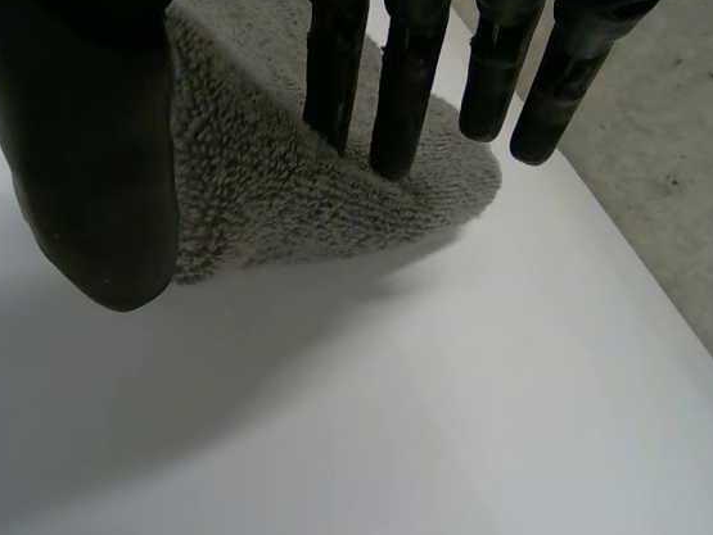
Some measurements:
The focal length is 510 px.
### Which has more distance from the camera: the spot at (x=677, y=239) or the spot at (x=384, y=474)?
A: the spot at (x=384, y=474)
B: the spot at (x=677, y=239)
B

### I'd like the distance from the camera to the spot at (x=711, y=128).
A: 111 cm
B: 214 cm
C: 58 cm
C

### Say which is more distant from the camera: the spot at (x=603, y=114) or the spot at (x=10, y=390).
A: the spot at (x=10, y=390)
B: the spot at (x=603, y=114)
B

